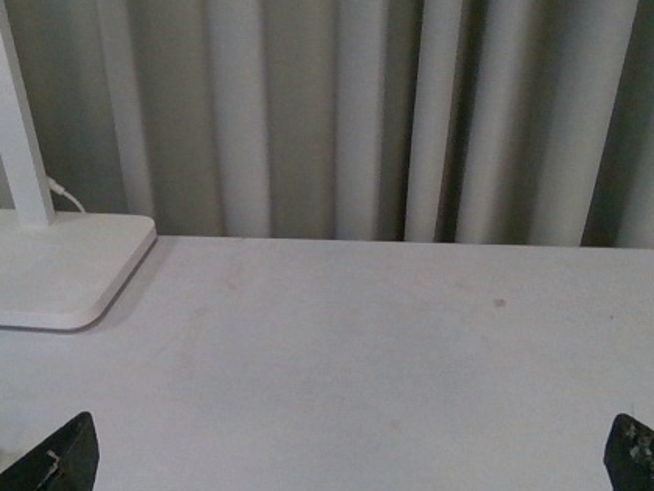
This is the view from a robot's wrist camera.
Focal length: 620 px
How far does the pale pleated curtain at <414, 63> sit from the point at <327, 268>? roughly 0.186 m
Can you measure the point at <310, 385> to the point at <360, 31>? It's about 0.287 m.
How far off is the pale pleated curtain at <414, 63> from whoever took this picture? Close to 0.531 m.
what is distance of the point at <411, 253> to the camera Looks like 0.542 m.
Give the depth of the point at <346, 451> relative to the camera. Approximately 0.328 m.
